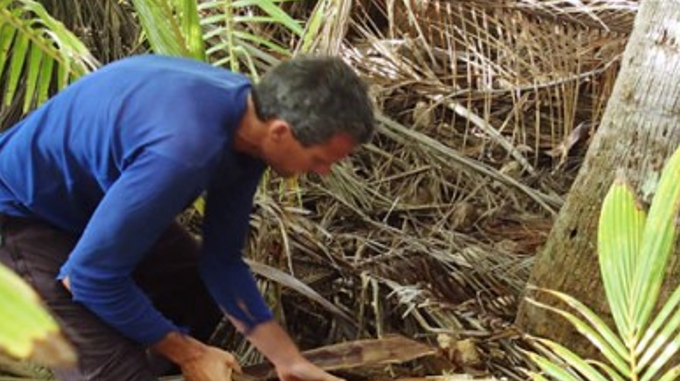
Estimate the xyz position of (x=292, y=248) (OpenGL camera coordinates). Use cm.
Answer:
(-14, -18, -242)

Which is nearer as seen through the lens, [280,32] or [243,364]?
[243,364]

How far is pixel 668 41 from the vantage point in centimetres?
173

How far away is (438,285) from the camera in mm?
2285

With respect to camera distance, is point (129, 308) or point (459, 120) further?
point (459, 120)

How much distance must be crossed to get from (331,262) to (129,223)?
1.01m

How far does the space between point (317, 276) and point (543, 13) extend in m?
1.58

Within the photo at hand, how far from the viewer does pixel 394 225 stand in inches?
110

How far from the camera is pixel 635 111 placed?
1.77 m

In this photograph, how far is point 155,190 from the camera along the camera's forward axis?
55.7 inches

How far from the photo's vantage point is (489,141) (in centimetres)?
318

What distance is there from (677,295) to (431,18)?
7.33 feet

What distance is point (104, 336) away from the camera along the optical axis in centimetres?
163

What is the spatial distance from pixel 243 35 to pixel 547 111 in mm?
1381

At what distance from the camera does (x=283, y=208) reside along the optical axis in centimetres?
248

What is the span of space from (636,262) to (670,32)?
0.70 m

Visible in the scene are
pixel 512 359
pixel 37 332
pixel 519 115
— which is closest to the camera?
pixel 37 332

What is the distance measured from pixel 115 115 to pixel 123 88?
0.20 ft

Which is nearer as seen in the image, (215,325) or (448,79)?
(215,325)

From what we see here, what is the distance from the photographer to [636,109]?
1766 mm

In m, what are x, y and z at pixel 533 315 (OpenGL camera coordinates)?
(0.48, -0.31, -1.91)

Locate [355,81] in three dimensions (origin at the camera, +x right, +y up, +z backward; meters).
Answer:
(0.03, 0.21, -1.53)

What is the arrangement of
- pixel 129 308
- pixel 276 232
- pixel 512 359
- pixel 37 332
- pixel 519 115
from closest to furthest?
pixel 37 332, pixel 129 308, pixel 512 359, pixel 276 232, pixel 519 115
